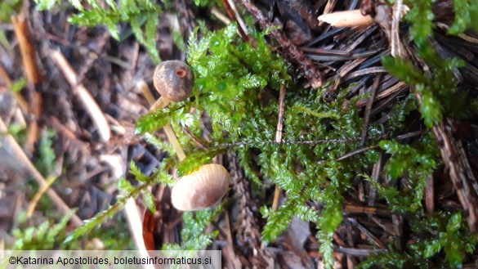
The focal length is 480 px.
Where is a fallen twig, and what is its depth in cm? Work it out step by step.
Position in the image: (83, 96)
Edges: (54, 51), (109, 139)
Size in pixels = sqrt((109 - 54)^2 + (139 - 51)^2) = 104 px
Physical size: about 2.9 cm
Distance from the camera = focal length * physical size / size in pixels = 480 * 2.9 / 104 = 13.4 cm
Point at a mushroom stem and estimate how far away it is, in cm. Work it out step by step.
Position in the image: (167, 127)
Edges: (146, 85), (182, 159)
Size in pixels = sqrt((182 - 146)^2 + (159 - 85)^2) = 82 px
Physical size: about 2.0 cm
Distance from the camera = focal length * physical size / size in pixels = 480 * 2.0 / 82 = 11.7 cm
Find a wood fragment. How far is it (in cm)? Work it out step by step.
Position in the image: (26, 48)
Edges: (17, 15), (35, 84)
Size in pixels = sqrt((35 - 17)^2 + (84 - 15)^2) = 71 px
Physical size: about 2.0 cm
Distance from the camera = focal length * physical size / size in pixels = 480 * 2.0 / 71 = 13.5 cm
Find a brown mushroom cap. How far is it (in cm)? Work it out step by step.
Position in the image: (200, 188)
Edges: (172, 204), (228, 172)
Size in pixels = sqrt((228 - 172)^2 + (204 - 172)^2) = 64 px
Physical size: about 1.5 cm
Distance from the camera = focal length * physical size / size in pixels = 480 * 1.5 / 64 = 11.2 cm
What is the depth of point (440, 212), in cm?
9.5
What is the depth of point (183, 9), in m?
0.121
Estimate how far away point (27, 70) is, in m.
0.134
